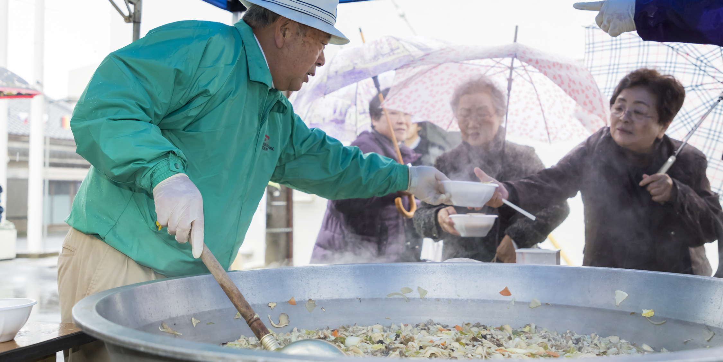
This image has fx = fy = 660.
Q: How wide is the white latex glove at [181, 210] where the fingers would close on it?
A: about 0.10 metres
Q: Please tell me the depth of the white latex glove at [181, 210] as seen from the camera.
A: about 1.38 metres
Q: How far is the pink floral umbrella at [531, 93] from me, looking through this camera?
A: about 3.13 metres
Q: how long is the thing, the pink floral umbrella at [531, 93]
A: about 1.02 metres
